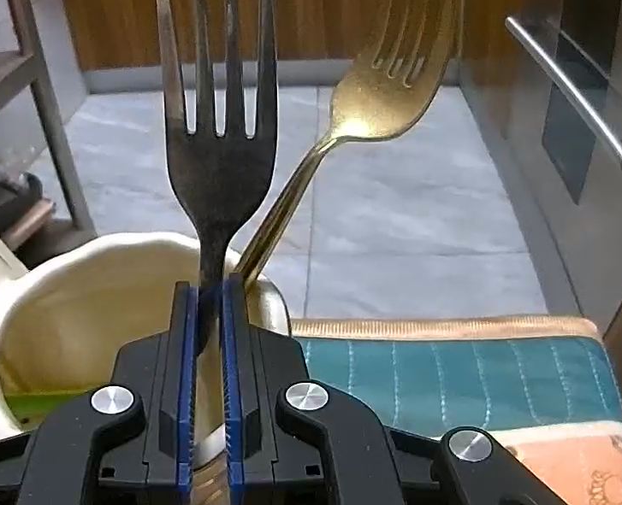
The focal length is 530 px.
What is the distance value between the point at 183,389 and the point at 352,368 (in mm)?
148

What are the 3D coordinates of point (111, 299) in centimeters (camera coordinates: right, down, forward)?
(-6.1, 1.6, 15.5)

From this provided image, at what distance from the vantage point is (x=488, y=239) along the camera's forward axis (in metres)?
1.050

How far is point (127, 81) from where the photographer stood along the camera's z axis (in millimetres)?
1547

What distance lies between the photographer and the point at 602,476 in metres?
0.176

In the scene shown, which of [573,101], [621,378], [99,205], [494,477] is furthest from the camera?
[99,205]

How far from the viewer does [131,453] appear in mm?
72

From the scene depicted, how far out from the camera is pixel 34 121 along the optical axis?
1.214 m

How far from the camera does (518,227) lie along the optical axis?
1061mm

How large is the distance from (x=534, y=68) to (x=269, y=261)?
63.0 centimetres

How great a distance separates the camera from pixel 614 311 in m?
0.626

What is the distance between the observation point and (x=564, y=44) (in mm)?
742

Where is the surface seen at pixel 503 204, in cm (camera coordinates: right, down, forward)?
(43.5, -9.3, 112.6)

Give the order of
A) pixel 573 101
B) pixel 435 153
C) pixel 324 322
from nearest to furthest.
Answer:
pixel 324 322, pixel 573 101, pixel 435 153

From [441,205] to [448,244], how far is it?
0.408ft

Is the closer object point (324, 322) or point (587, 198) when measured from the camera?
point (324, 322)

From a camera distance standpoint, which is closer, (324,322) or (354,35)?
(324,322)

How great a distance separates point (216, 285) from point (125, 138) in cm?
138.0

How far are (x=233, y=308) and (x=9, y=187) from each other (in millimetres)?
849

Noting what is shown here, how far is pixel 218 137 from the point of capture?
0.128 metres

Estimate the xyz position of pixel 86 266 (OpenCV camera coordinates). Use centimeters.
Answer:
(-6.4, 0.5, 14.3)

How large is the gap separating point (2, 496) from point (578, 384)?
0.221 meters

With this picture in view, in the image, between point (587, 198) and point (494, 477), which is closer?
point (494, 477)
